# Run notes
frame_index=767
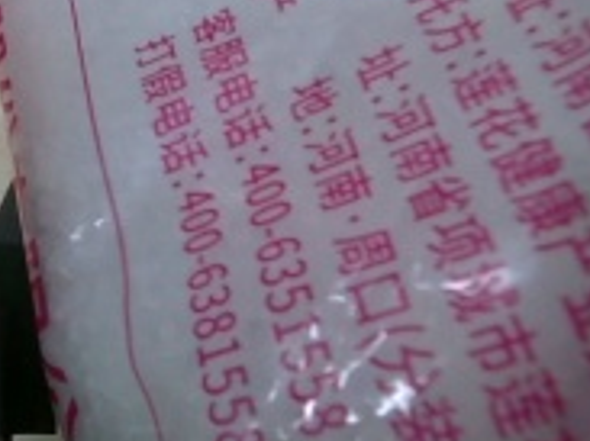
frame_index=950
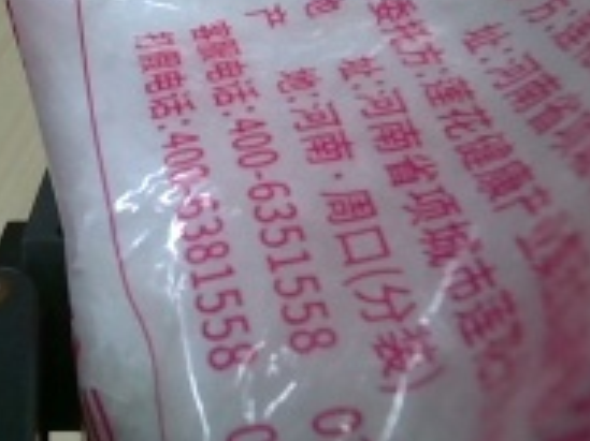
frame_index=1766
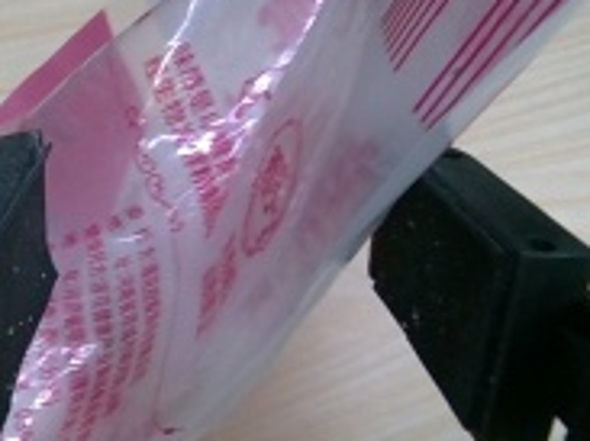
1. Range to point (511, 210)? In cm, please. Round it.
9 centimetres
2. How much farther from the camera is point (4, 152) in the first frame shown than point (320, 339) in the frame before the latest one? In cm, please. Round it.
4 centimetres
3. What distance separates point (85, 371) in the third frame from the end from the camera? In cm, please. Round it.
7 centimetres
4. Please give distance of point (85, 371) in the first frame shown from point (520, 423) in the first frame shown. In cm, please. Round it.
4 centimetres
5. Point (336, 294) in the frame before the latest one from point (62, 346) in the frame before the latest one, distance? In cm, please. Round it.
3 centimetres
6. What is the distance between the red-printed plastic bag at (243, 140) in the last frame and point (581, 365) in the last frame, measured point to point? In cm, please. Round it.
5 centimetres
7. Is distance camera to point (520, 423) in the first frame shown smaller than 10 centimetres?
Yes
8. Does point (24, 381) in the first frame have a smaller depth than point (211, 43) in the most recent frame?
Yes
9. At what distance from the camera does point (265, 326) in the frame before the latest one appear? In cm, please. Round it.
7 centimetres
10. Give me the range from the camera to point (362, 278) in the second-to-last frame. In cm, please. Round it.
8 centimetres
